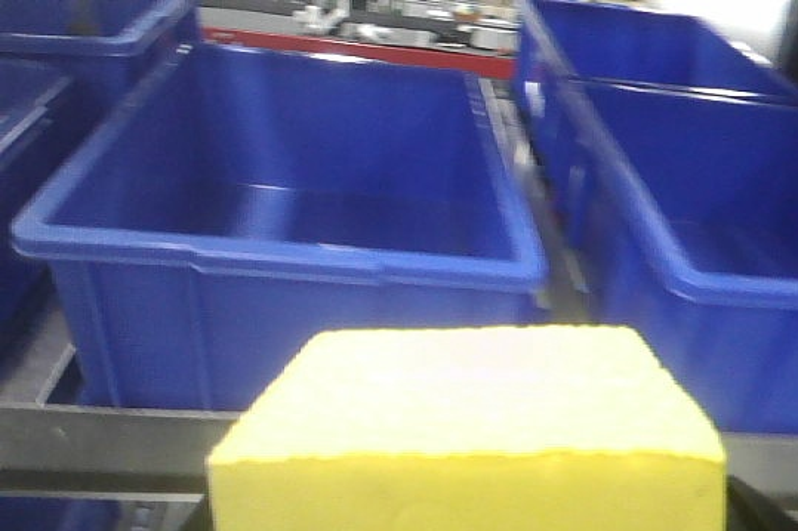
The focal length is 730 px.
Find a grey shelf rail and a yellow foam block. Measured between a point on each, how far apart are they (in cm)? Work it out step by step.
Grey shelf rail: at (88, 444), depth ≈ 58.1 cm
Yellow foam block: at (471, 490), depth ≈ 7.9 cm
Offset across the image ≈ 31.0 cm
Depth offset = 58.1 - 7.9 = 50.2 cm
Straight-line distance = √(offset across the image² + depth offset²) = √(31.0² + 50.2²) = 59.0 cm
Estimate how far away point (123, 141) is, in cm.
65.0
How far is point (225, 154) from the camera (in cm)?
89.8
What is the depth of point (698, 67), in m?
1.281
